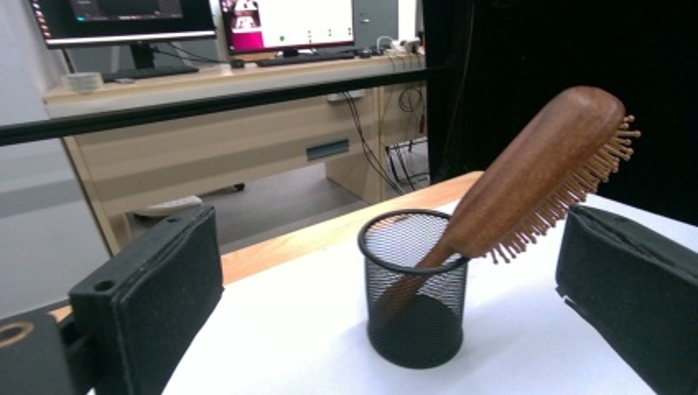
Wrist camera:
Estimate the camera's range to the wooden hairbrush.
A) 11.4 cm B) 20.0 cm C) 6.5 cm D) 3.7 cm
B
how wide would u say the wooden hairbrush is
A) 8.2 cm B) 5.1 cm C) 13.2 cm
B
Compute the norm of the vector from the pen cup at column 415, row 295 to the wooden hairbrush at column 563, row 155.
A) 6.1 cm B) 2.9 cm C) 1.4 cm D) 12.9 cm
D
The length of the wooden hairbrush is what?
A) 18.4 cm B) 12.2 cm C) 27.9 cm
B
